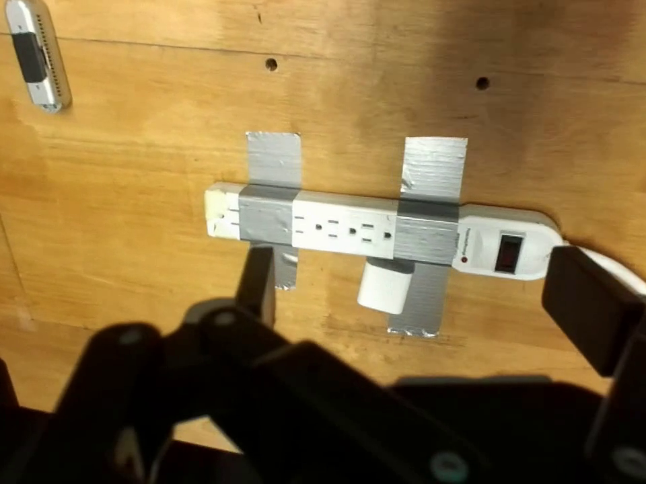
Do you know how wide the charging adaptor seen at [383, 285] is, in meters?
Around 0.040 m across.

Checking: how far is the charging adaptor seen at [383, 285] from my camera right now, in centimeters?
Roughly 41.9 cm.

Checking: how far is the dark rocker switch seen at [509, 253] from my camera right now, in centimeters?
It's 37.4 cm away.

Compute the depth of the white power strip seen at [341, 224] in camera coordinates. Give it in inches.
Estimated at 15.8 in.

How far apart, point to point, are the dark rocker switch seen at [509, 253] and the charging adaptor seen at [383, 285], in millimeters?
Estimated: 105 mm.

